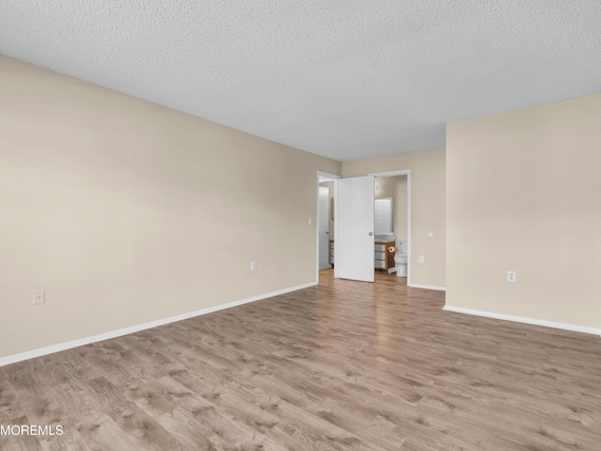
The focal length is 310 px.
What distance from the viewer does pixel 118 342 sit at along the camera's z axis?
288 centimetres

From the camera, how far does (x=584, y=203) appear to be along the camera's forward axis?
321 cm

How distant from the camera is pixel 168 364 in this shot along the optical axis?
7.95 ft

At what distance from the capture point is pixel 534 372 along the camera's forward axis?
2330 millimetres

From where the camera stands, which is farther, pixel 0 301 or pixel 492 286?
pixel 492 286

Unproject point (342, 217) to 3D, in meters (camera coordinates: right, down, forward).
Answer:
(0.86, -0.17, 6.33)

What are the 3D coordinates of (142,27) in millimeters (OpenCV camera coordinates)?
(-1068, -1331, 2077)

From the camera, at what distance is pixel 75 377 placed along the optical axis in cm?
221

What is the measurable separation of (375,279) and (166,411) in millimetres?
5001

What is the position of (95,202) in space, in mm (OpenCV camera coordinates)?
(-1931, -220, 2898)

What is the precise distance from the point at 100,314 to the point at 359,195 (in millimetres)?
4614

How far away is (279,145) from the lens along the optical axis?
16.4ft

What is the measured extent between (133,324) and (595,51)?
4.66 meters

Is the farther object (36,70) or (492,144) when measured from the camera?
(492,144)

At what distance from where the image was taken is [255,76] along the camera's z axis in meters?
2.77

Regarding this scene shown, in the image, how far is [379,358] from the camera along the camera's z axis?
2.54 meters

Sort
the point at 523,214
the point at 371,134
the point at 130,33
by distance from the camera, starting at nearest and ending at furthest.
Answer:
the point at 130,33
the point at 523,214
the point at 371,134

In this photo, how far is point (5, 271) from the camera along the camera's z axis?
2406 mm

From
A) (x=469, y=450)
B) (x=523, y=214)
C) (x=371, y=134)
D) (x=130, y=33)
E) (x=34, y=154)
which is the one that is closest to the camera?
(x=469, y=450)

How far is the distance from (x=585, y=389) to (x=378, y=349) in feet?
4.48

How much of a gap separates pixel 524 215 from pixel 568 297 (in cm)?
93

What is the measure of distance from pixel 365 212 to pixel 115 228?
4282 millimetres

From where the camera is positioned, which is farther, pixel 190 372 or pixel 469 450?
pixel 190 372
